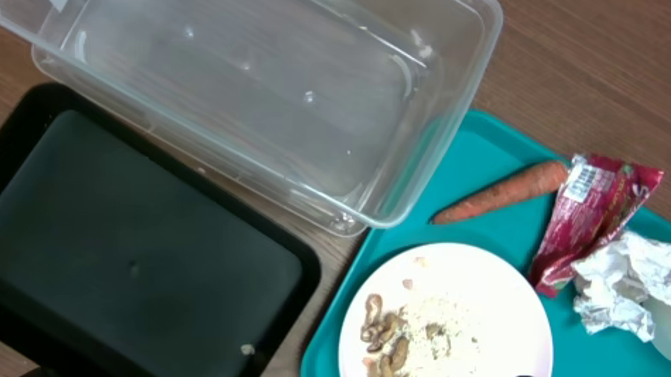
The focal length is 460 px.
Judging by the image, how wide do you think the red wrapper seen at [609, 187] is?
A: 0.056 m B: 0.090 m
A
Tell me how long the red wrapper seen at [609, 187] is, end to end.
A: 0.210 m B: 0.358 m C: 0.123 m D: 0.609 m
C
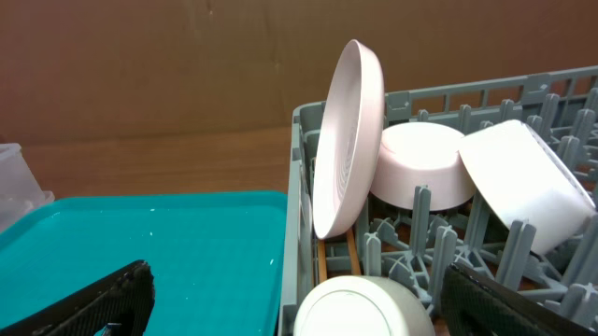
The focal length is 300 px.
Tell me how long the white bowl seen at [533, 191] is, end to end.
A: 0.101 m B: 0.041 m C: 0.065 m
A
